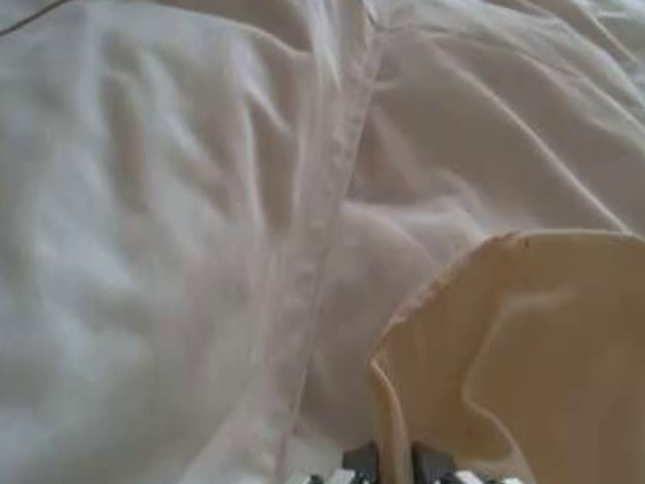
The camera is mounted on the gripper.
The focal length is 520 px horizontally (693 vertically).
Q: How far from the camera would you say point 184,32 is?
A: 296 millimetres
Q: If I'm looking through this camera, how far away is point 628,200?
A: 350 millimetres
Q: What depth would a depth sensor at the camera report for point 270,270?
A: 225 millimetres
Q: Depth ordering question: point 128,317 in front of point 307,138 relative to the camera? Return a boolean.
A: True
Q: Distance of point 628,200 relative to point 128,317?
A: 329 millimetres
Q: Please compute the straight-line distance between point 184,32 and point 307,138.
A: 80 millimetres
